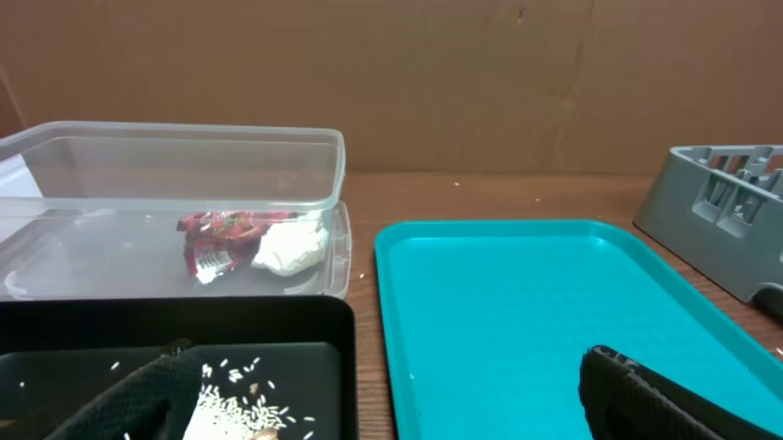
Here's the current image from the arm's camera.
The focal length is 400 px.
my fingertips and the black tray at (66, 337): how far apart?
~309 millimeters
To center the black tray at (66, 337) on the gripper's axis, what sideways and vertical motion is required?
237 millimeters to the left, 130 millimeters down
